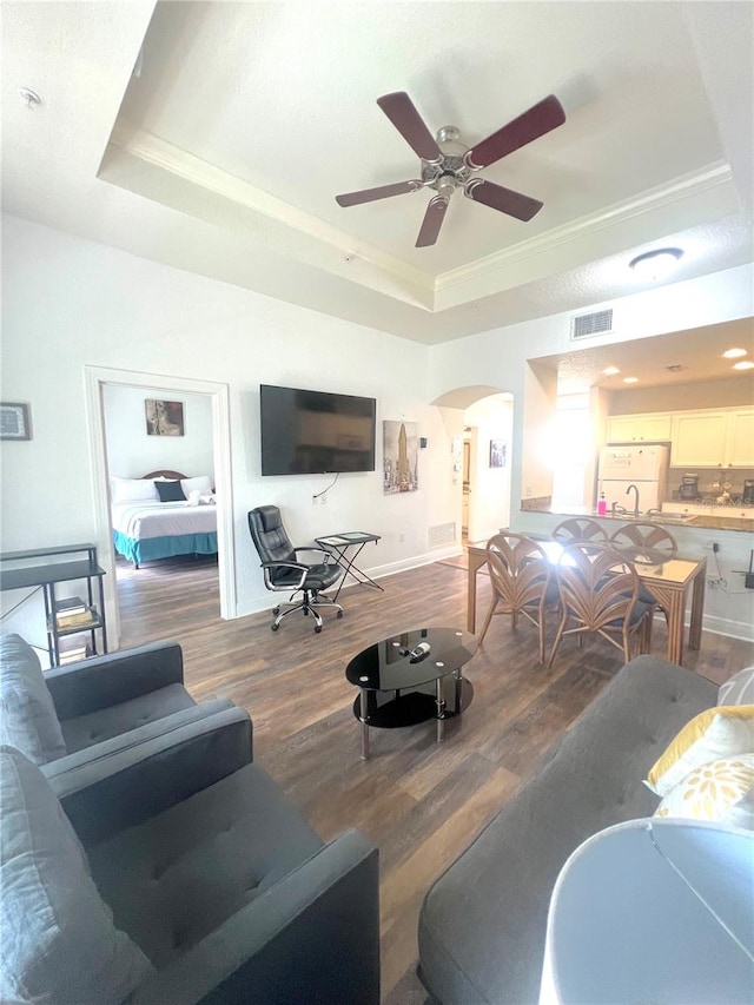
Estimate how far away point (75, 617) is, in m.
2.80
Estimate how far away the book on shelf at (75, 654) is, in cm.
292.8
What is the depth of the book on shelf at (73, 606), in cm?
289.3
